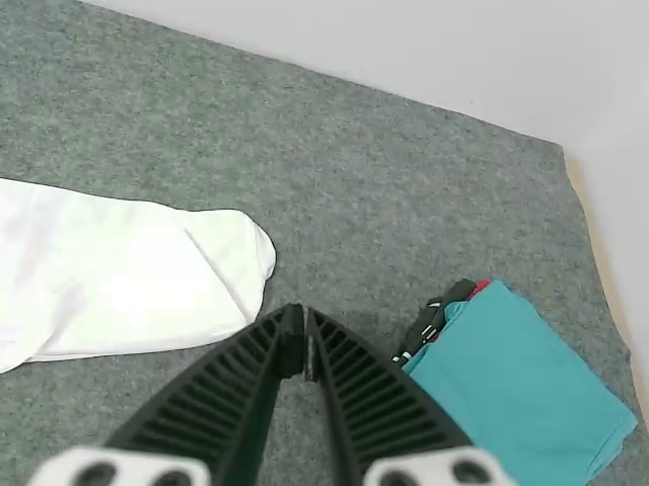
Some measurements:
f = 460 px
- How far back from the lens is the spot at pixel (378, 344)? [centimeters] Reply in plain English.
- The depth at the spot at pixel (378, 344) is 40.4 cm.
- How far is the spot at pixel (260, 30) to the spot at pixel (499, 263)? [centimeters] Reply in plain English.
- The direct distance between the spot at pixel (260, 30) and the spot at pixel (499, 263) works out to 36.7 cm.
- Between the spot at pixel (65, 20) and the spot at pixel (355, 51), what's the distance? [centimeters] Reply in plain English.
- The 3D distance between the spot at pixel (65, 20) and the spot at pixel (355, 51) comes to 29.6 cm.
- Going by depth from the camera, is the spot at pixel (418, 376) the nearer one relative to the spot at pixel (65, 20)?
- Yes.
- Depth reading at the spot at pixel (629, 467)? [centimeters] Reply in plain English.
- The spot at pixel (629, 467) sits 44.1 cm from the camera.
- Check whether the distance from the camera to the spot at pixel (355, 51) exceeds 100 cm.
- No.
